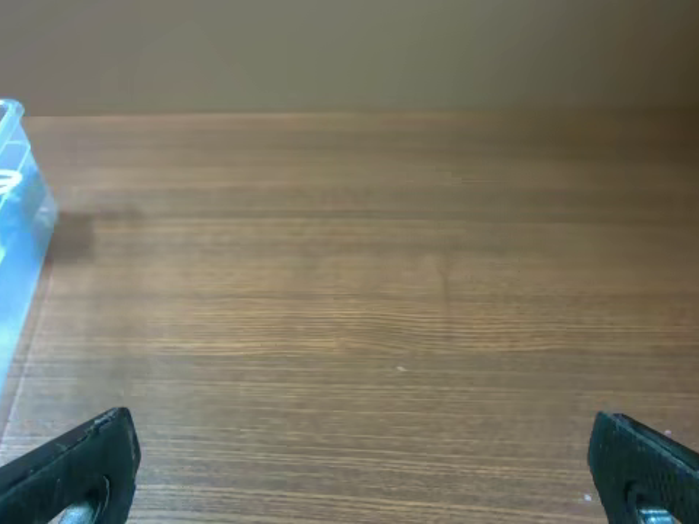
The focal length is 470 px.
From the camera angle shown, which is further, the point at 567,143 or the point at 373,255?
the point at 567,143

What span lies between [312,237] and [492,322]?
0.536 feet

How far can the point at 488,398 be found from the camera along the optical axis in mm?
274

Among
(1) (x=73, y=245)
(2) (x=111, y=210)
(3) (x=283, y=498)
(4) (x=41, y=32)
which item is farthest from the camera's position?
(4) (x=41, y=32)

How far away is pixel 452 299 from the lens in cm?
33.8

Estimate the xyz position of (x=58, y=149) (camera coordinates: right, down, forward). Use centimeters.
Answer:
(-32.1, -12.5, 53.8)

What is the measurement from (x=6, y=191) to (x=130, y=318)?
0.138 m

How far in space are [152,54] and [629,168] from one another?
0.548 metres

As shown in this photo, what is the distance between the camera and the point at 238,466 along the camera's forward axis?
0.250 m

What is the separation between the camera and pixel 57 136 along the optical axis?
0.565 metres

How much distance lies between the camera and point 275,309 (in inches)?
13.22

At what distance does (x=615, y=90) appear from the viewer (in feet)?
1.866

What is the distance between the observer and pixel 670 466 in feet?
0.225

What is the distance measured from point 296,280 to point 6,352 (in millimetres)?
191

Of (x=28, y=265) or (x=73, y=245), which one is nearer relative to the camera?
(x=28, y=265)

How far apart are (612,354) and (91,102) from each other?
633 mm

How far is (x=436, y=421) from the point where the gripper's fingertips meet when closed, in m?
0.184

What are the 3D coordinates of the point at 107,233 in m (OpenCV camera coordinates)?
(-0.205, -0.024, 0.412)

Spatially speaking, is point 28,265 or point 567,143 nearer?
point 28,265

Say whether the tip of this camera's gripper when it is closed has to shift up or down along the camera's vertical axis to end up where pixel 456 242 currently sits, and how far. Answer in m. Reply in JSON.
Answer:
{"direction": "up", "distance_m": 0.051}

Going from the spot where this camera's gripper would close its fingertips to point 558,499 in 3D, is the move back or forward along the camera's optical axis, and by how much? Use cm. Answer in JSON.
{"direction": "forward", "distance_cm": 13.3}

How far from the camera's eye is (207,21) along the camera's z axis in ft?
1.764

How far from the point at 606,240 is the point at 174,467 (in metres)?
0.355

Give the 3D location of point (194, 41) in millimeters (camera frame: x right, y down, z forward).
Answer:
(-178, -255, 552)

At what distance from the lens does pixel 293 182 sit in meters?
0.465

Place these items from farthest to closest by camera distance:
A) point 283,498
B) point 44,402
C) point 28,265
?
point 28,265
point 44,402
point 283,498

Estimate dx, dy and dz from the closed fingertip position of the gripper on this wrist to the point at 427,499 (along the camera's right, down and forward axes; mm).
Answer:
(34, 84, 137)
